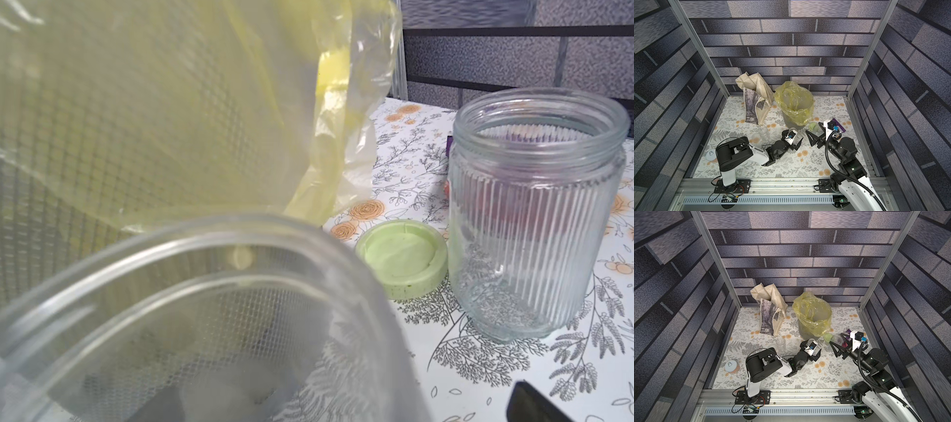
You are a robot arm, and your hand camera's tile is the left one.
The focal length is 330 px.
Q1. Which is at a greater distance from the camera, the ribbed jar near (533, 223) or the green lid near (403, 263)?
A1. The green lid

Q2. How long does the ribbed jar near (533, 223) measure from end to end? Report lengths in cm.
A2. Approx. 13.8 cm

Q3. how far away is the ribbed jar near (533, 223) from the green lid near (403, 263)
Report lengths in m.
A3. Approx. 0.133 m

